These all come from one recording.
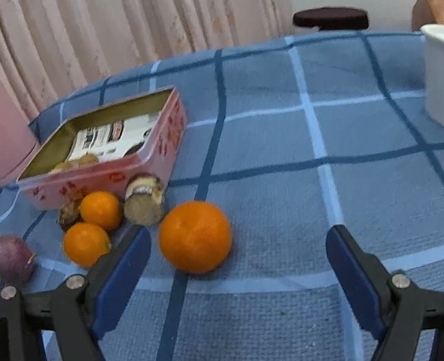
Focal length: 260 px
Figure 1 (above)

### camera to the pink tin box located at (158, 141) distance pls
0.236 meters.

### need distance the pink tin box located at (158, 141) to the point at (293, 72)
0.193 meters.

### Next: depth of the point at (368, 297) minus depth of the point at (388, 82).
-0.194 meters.

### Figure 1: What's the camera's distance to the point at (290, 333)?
0.120 meters.

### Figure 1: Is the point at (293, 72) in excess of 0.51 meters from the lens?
Nope.

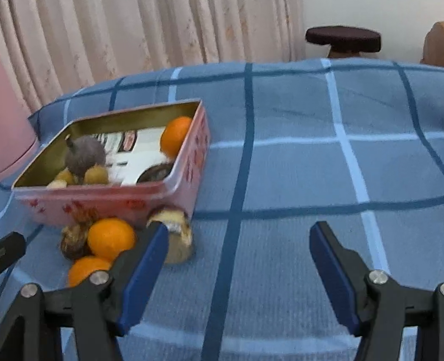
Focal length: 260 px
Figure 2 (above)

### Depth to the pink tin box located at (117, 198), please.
0.188 meters.

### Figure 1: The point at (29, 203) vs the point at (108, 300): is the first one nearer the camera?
Nope.

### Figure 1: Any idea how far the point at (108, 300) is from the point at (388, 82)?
0.349 meters.

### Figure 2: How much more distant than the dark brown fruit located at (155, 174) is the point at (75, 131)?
0.107 meters.

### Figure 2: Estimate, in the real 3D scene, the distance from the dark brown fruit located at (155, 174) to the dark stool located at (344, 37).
1.882 meters.

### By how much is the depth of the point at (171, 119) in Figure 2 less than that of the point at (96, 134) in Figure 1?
0.052 meters.

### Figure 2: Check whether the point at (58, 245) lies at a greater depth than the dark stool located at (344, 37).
Nope.

